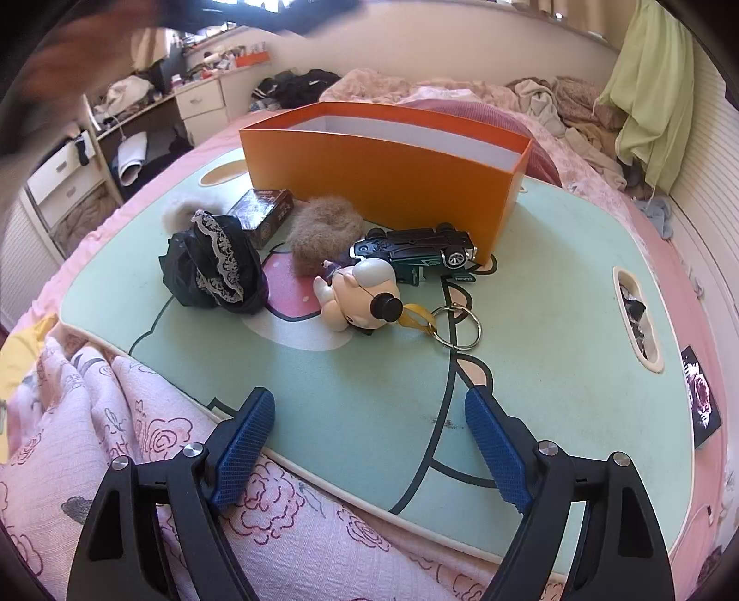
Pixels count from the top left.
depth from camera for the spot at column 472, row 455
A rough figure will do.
Estimated at 10 centimetres.
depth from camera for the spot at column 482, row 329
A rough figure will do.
Estimated at 14 centimetres.
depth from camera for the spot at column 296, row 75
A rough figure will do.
Estimated at 97 centimetres.
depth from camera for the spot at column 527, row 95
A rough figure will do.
Estimated at 69 centimetres.
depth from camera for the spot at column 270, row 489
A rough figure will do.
Estimated at 8 centimetres.
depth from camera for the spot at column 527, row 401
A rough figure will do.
Estimated at 11 centimetres.
